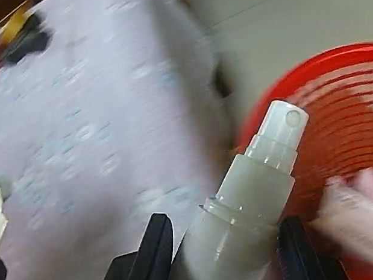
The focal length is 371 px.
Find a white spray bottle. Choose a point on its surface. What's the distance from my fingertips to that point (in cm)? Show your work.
Where the fingertips would meet: at (225, 229), depth ≈ 12.9 cm
White spray bottle: at (229, 242), depth ≈ 10.4 cm
Ahead = object depth − fingertip depth = 10.4 − 12.9 = -2.5 cm
Right of the fingertips ≈ 0.1 cm
Down from the fingertips ≈ -0.3 cm
Total distance = √(ahead² + right² + down²) = √((-2.5)² + 0.1² + (-0.3)²) = 2.5 cm
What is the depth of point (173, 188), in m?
0.307
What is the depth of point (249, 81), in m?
1.461
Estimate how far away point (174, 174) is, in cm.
31.6
